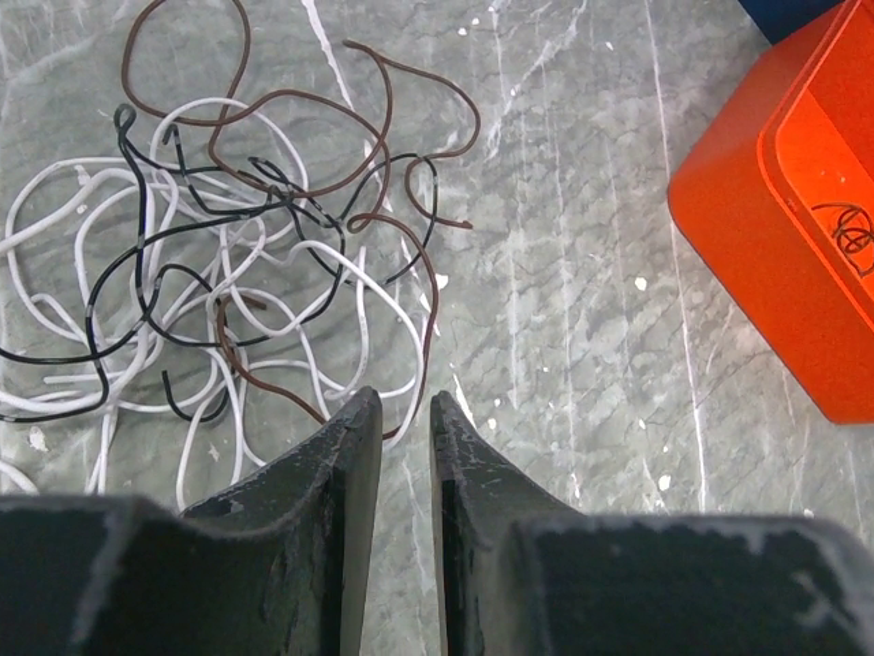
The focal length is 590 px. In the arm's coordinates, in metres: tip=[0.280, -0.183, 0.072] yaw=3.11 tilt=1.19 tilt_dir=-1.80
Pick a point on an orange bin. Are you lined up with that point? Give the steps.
Orange bin: pixel (837, 130)
Going straight down, the gripper lands at: (328, 424)
Gap right in the picture ≈ 0.341 m
Gap up in the picture ≈ 0.216 m
Picture right, in the arm's axes = (cos(yaw), sin(yaw)) = (cos(3.11), sin(3.11)) = (-1.000, 0.032)
Picture up, in the arm's axes = (-sin(yaw), cos(yaw)) = (-0.032, -1.000)
Move = gap right × picture right + gap up × picture up = 0.341 × (-1.000, 0.032) + 0.216 × (-0.032, -1.000) = (-0.348, -0.205) m
New position = tip + move = (0.280, -0.183) + (-0.348, -0.205) = (-0.068, -0.388) m
Length of the move = √((-0.348)² + (-0.205)²) = 0.404 m
Lined up (within 0.02 m)? 0.404 ≥ 0.02, so no
